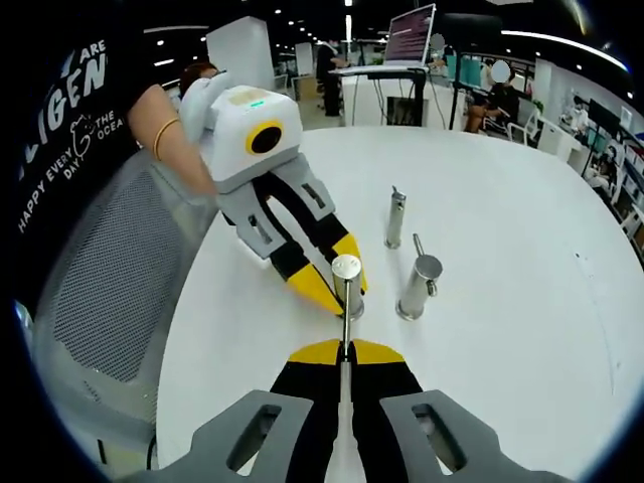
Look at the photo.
The nearer to the camera, of pixel (169, 278) and the metal pin at (347, 287), is the metal pin at (347, 287).
Comparing pixel (470, 313) and pixel (214, 110), the smaller distance from the camera belongs to pixel (214, 110).
Of the two, pixel (494, 127) and pixel (341, 267), the one nearest the camera is pixel (341, 267).
The camera's distance to pixel (408, 147) comes out to 402 millimeters.
Measured from the camera, pixel (296, 258) is 149 millimeters away.
